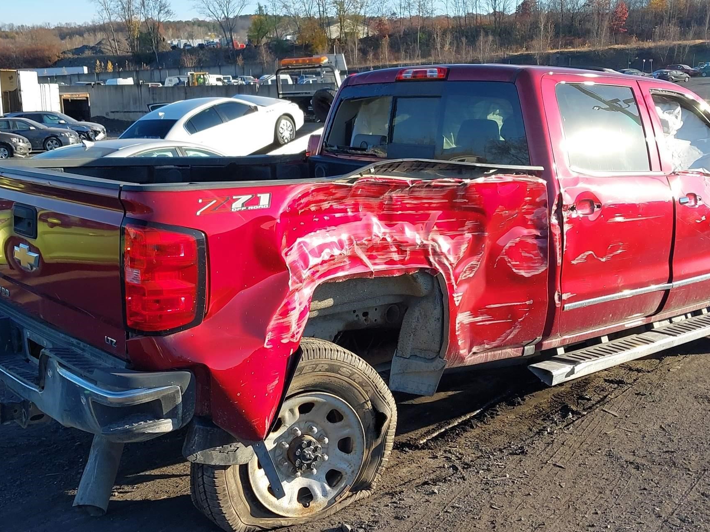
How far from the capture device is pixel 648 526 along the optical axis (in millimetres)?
3802

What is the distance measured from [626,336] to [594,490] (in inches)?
63.8

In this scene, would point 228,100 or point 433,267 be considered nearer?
point 433,267

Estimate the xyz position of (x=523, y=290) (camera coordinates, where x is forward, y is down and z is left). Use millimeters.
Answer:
(4395, 135, -913)

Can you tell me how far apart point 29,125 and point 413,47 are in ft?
135

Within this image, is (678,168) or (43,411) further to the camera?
(678,168)

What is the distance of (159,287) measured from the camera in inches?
122

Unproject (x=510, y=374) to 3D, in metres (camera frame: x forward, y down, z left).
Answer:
(6.12, 0.82, -1.17)

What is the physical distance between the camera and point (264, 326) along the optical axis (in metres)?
3.33

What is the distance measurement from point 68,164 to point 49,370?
7.27 feet

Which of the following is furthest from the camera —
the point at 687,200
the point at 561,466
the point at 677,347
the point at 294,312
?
the point at 677,347

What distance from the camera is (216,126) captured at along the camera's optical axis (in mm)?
15875

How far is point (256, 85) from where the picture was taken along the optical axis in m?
44.0

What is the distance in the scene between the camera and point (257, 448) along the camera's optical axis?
3.52m

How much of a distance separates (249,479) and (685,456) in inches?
99.5

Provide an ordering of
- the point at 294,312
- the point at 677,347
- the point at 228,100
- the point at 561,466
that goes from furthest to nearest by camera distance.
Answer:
the point at 228,100 → the point at 677,347 → the point at 561,466 → the point at 294,312

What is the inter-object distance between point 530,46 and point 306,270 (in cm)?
4269

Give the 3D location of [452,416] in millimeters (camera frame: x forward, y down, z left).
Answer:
(5233, 970, -626)

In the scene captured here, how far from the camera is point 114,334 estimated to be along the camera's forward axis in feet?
10.8

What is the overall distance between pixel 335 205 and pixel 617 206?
211cm

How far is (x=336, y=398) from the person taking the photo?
3.77m

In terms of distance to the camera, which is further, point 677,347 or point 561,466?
point 677,347

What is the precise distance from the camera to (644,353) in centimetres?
514
